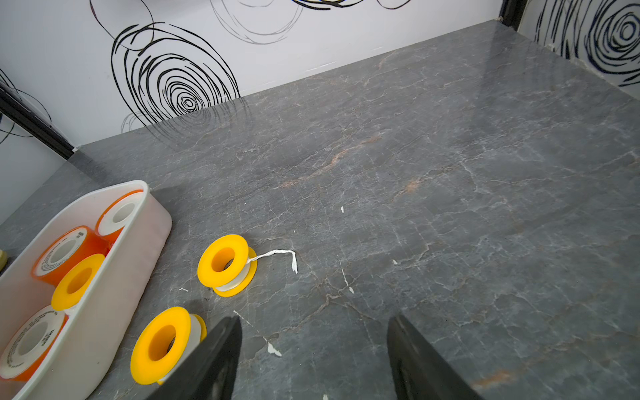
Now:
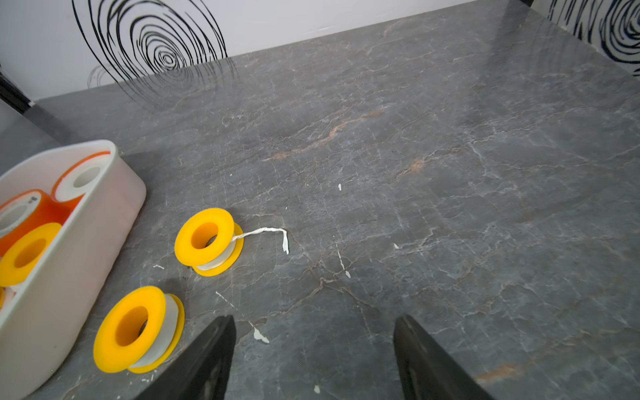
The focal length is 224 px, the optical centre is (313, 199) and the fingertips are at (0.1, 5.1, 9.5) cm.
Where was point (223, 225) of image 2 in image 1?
[239, 250]
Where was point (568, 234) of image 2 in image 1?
[558, 244]
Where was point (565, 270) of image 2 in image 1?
[556, 278]
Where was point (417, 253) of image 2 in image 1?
[415, 268]
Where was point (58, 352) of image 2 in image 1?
[100, 369]
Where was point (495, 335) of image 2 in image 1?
[490, 343]
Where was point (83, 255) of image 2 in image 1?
[121, 281]
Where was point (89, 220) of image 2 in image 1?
[126, 250]
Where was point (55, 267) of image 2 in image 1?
[100, 293]
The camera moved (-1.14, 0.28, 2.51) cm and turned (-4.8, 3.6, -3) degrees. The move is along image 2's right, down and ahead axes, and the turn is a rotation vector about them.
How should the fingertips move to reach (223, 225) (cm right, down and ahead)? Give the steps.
In image 1: (239, 250)
Lens distortion: small
Corrected for the turn = (239, 250) rotated by (4.8, -3.6, 3) degrees = (222, 227)
Disparity in y = 227 - 225 = 2 px, too small to triangulate
Estimated depth: about 21.5 cm
Right of the camera = (x - centre x) * depth / focal length = (223 - 313) * 21.5 / 224 = -8.6 cm
Down from the camera = (y - centre y) * depth / focal length = (225 - 199) * 21.5 / 224 = 2.5 cm
Offset = (right, down, depth) - fingertips = (-8.6, 2.5, 21.5) - (0.1, 5.1, 9.5) = (-8.7, -2.6, 12.0) cm
Between the fingers? no
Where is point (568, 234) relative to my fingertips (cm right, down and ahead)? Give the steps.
In image 1: (558, 244)
Lens distortion: small
Corrected for the turn = (558, 244) rotated by (4.8, -3.6, 3) degrees = (524, 234)
Disparity in x = 524 - 568 = -44 px
Pixels from centre = 524 - 313 = 211 px
Depth = (focal length * move right - pixels from centre * move ahead) / disparity = (224 * (-1.14) - 211 * 2.51) / (-44) = (-255.36 - 529.61) / (-44) = -784.97 / (-44) = 17.8 cm
Right of the camera: about 20.4 cm
Down from the camera: about 2.6 cm
Offset = (right, down, depth) - fingertips = (20.4, 2.6, 17.8) - (0.1, 5.1, 9.5) = (20.3, -2.5, 8.3) cm
Between the fingers? no
